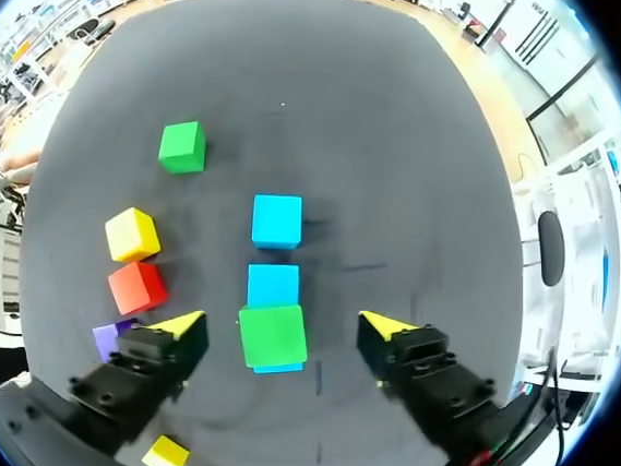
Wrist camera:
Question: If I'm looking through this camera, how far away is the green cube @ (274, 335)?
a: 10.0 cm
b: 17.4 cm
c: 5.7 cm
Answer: a

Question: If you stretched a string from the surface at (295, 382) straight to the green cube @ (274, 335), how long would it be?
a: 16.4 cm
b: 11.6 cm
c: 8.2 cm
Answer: c

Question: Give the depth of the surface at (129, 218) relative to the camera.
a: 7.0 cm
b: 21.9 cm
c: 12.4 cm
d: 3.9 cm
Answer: c

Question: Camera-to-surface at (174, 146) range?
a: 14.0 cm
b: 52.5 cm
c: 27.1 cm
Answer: a

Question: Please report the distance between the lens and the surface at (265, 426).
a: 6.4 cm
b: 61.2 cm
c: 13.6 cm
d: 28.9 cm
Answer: c

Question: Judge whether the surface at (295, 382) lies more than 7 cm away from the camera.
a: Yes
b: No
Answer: a

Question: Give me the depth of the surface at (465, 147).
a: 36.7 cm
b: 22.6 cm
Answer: b

